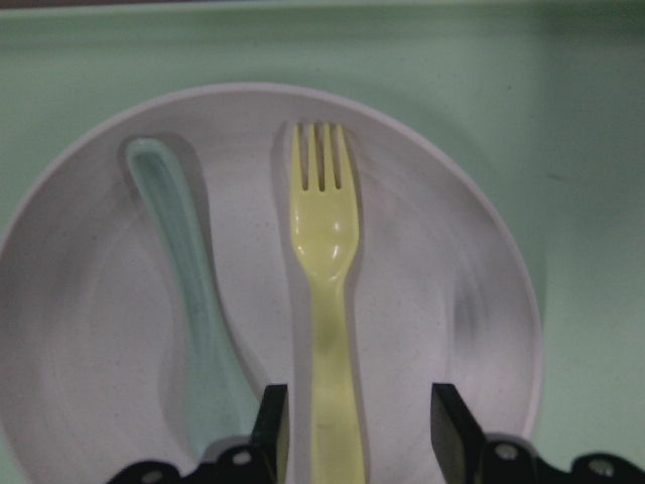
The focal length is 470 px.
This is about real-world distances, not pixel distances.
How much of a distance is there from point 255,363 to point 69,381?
0.244ft

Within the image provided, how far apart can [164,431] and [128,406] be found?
0.059 feet

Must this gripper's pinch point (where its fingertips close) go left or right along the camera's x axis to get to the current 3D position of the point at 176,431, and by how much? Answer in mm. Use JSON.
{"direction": "left", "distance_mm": 74}

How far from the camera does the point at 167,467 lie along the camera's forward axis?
106 millimetres

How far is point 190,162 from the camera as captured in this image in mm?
172

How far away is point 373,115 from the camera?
0.151m

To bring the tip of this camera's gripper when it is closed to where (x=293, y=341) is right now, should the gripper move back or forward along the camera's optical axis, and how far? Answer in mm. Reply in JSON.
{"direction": "forward", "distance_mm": 28}

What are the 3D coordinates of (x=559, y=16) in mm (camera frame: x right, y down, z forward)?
(83, -80, 167)

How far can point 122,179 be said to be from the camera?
169 millimetres

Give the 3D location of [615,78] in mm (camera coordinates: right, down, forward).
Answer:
(106, -59, 171)

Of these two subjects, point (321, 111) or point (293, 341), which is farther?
point (293, 341)

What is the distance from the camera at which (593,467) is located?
10.2 centimetres

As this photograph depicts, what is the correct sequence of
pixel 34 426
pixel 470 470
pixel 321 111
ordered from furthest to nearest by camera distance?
pixel 34 426 > pixel 321 111 > pixel 470 470

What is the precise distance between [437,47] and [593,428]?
168 millimetres

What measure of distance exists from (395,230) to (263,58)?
0.263 feet

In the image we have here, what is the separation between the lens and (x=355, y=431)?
18.5 centimetres

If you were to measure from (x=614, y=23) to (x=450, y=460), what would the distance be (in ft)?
0.528

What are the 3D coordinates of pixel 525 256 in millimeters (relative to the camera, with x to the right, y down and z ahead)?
(77, 7, 183)

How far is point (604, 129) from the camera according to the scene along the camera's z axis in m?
0.174

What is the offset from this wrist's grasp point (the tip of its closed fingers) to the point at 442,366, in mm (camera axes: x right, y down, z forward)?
(35, -9, 28)

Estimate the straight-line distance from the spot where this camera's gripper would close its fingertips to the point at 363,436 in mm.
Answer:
42

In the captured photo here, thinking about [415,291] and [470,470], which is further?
[415,291]

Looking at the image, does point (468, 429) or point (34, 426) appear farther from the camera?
point (34, 426)

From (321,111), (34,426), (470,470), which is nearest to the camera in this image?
(470,470)

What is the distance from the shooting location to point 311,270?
172mm

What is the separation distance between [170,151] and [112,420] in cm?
11.4

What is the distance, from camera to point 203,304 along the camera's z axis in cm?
18.1
